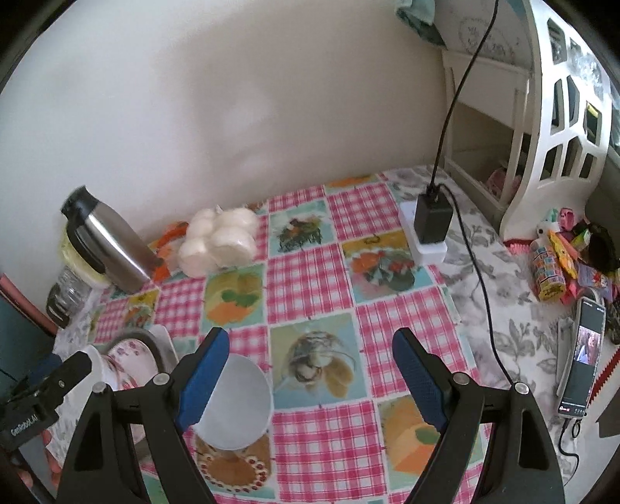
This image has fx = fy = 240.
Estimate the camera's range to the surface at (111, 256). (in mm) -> around 379 millimetres
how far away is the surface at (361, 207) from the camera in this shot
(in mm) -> around 432 millimetres
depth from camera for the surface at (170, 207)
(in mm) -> around 535 millimetres
